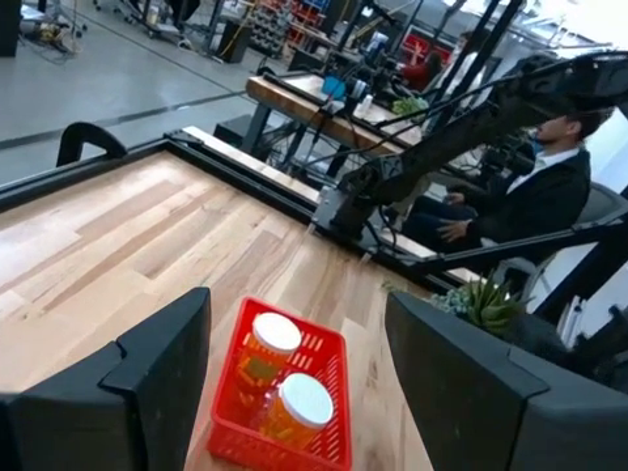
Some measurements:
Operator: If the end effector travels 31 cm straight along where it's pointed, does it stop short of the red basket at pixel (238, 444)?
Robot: No.
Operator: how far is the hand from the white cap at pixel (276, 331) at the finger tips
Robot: Around 11.2 in.
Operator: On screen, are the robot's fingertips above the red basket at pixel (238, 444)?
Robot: Yes.
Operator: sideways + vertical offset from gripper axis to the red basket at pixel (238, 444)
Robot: Left: 1.2 in, then down: 7.8 in.
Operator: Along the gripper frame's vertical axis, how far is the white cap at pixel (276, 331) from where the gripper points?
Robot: Down: 6.1 in.
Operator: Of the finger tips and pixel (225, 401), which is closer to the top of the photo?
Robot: The finger tips.
